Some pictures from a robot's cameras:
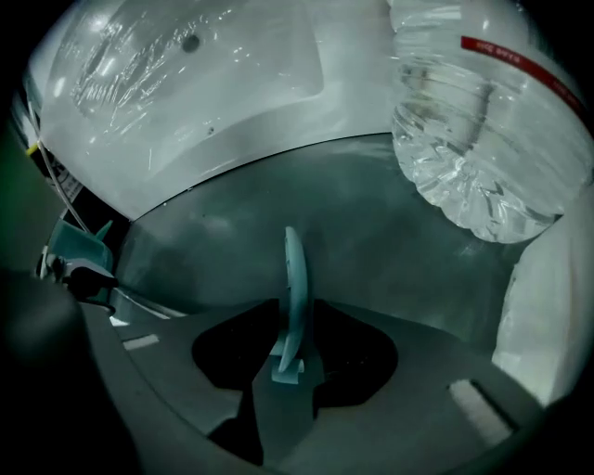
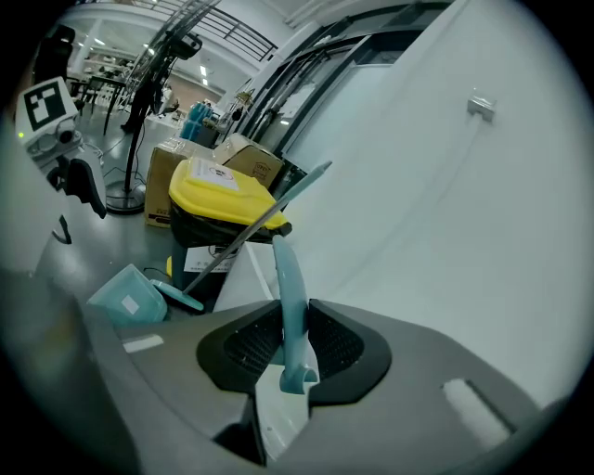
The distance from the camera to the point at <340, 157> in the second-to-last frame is 8 inches.
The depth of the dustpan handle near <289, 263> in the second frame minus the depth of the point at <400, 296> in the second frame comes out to -5 inches.
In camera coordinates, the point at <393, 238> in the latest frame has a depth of 11 inches.
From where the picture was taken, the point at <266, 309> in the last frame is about 4 inches away.
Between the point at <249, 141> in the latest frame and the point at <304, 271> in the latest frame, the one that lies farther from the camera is the point at <249, 141> in the latest frame.
